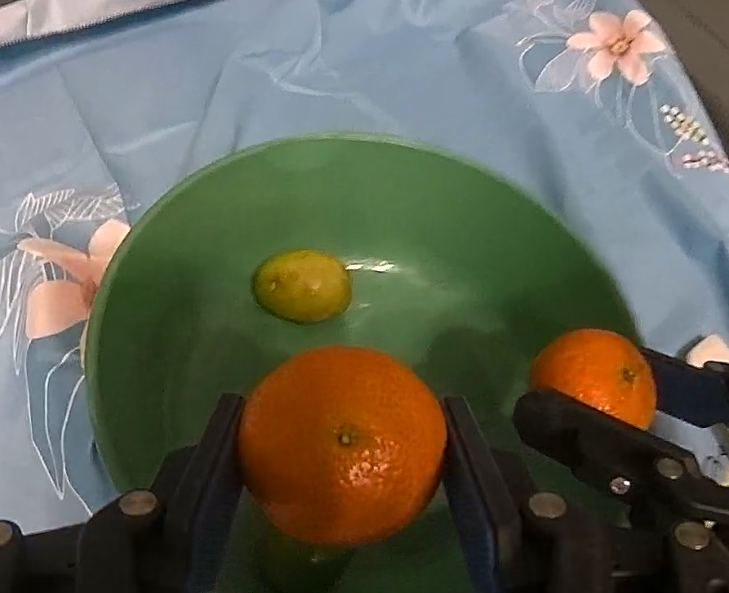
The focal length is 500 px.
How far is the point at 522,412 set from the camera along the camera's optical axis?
0.428 feet

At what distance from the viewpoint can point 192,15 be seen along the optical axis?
1.323 ft

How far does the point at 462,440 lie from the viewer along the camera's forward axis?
9.9cm

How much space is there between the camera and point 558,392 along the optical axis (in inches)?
5.02

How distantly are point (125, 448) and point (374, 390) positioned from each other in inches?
3.39

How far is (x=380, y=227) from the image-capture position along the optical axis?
0.257 meters

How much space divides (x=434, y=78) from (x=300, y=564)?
41.9cm

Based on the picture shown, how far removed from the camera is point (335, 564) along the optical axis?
143 millimetres

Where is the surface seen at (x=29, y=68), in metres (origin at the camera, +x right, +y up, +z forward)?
(-0.302, 0.205, 0.343)

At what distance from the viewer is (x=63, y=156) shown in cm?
27.9

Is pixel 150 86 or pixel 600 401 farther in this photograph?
pixel 150 86

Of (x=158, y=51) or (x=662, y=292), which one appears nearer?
(x=662, y=292)

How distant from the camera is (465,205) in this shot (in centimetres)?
24.0

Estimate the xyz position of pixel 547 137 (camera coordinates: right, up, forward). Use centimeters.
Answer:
(15.1, 12.9, 37.8)

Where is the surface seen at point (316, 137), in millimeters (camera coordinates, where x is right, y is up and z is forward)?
(-22, 72, 219)

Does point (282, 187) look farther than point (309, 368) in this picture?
Yes

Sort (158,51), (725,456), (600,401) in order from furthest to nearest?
(158,51), (725,456), (600,401)

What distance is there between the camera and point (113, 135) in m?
0.297

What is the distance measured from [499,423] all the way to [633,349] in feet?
0.343

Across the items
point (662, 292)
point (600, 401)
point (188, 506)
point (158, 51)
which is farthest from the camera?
point (158, 51)

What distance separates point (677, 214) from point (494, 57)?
0.249m

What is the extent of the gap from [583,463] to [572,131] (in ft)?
1.344

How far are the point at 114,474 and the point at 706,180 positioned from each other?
0.520 m
